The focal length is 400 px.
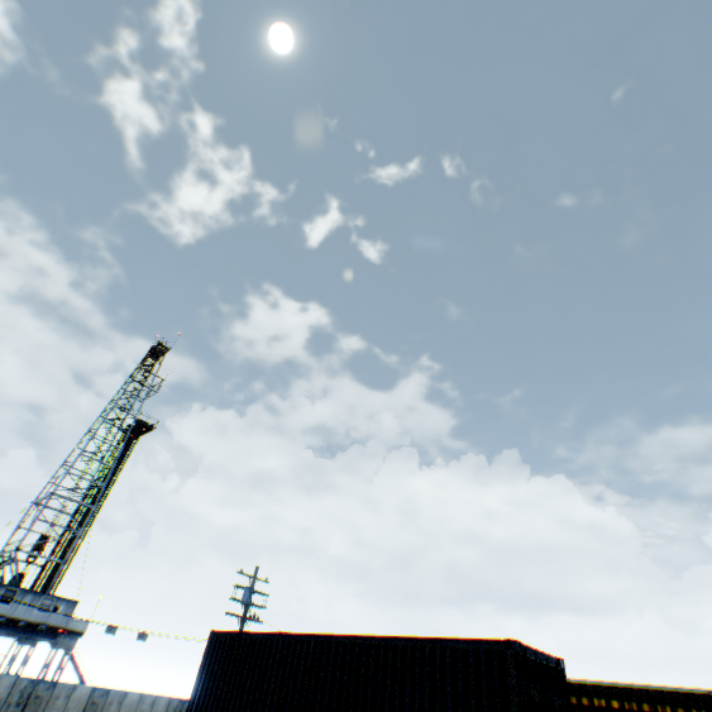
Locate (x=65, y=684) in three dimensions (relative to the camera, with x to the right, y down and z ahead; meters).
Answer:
(-19.79, 22.49, 29.11)

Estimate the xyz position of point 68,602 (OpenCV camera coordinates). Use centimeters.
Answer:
(-2263, 1956, 3344)

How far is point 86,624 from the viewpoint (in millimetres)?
34786

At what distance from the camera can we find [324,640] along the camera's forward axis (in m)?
12.4

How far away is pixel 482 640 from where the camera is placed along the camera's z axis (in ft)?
31.0

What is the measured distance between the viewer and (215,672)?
580 inches

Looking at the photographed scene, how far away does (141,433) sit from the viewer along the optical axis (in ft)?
154

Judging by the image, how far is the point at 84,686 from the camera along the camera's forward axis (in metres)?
29.8

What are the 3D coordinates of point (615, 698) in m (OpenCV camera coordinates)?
(8.27, 10.93, 13.14)

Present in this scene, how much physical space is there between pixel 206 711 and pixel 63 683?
2373 cm

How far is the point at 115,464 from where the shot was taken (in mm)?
42969

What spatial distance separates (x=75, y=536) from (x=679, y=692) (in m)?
48.3

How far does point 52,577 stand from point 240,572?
28.1 m

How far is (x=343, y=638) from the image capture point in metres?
12.0

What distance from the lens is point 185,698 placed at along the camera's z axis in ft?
111
